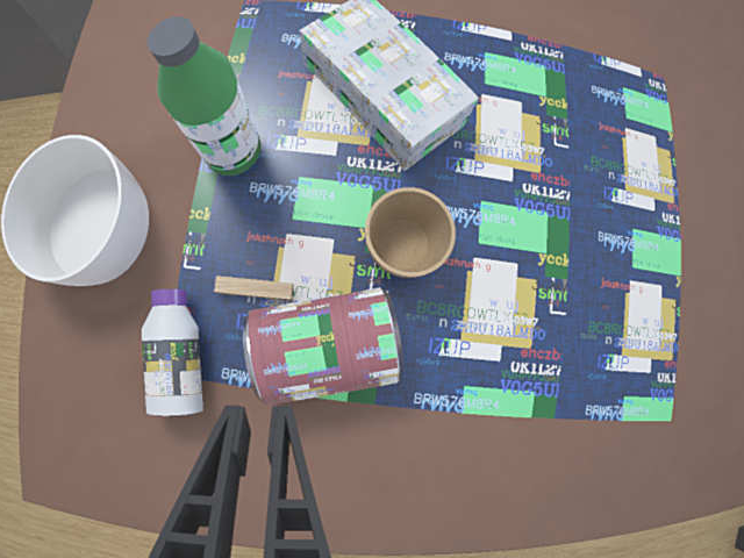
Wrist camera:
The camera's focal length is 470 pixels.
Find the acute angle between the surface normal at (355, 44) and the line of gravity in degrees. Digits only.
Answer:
0
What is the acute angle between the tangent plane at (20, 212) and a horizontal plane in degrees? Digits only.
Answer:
88
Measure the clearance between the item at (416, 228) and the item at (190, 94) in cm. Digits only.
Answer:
12
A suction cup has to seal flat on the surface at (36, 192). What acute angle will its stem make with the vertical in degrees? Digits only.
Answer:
86
